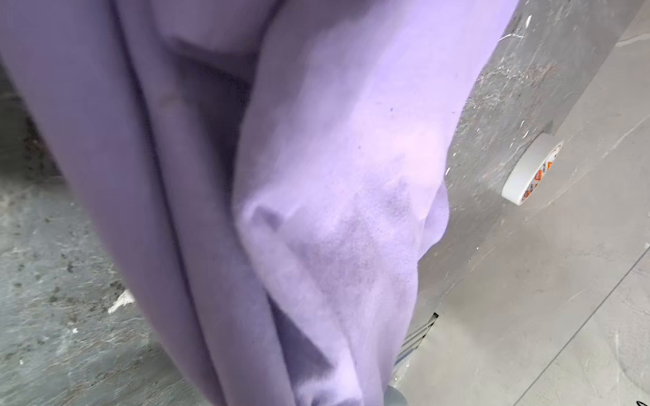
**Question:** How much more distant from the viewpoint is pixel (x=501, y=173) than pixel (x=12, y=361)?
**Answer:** Approx. 362 mm.

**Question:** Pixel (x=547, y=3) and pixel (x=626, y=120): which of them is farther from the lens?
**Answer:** Pixel (x=626, y=120).

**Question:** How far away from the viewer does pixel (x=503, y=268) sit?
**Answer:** Approx. 683 mm.

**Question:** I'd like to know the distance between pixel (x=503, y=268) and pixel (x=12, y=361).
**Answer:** Approx. 710 mm.

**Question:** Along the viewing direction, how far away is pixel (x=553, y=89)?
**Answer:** Approx. 431 mm.

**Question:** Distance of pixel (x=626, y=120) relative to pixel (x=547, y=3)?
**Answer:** Approx. 434 mm.

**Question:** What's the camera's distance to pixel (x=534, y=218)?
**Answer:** Approx. 661 mm.

